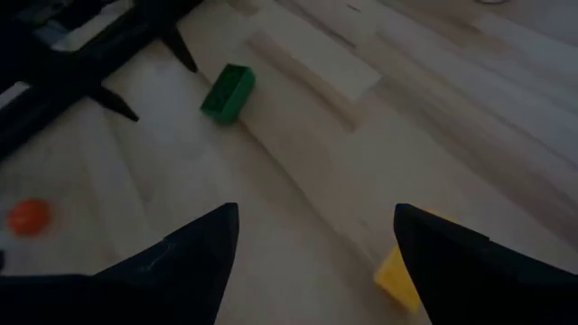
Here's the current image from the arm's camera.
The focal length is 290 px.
how much further back is point (475, 166) compared to the yellow plastic brick near (396, 270)
(in cm) Leave out the unit. 3.2
What's the depth to point (266, 144)? (in cm) Leave out the unit. 29.6
I want to know how far point (32, 282) is from the camera. (in cm) Leave out the unit. 3.5
please estimate depth for point (16, 243)
(in cm) Leave out the unit. 34.4
point (321, 139) or point (88, 122) nearer to camera point (321, 139)
